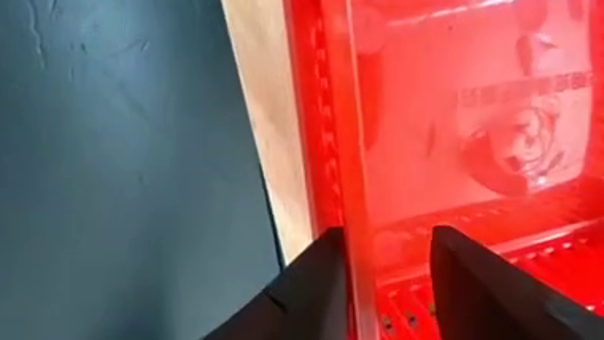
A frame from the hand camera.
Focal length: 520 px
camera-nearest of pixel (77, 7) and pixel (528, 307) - Pixel (528, 307)
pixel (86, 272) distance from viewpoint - 33.8 cm
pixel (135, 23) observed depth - 29.7 cm
